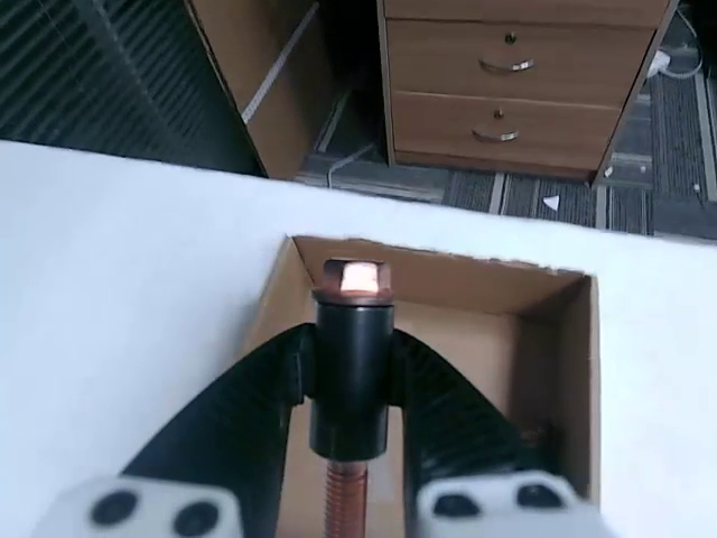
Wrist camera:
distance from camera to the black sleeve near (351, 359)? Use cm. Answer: 12.6 cm.
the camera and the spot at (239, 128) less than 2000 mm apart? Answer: yes
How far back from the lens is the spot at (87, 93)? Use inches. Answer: The camera is 34.0 in from the spot at (87, 93).
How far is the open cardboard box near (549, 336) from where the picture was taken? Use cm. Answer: Its depth is about 26.8 cm.
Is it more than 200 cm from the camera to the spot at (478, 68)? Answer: no
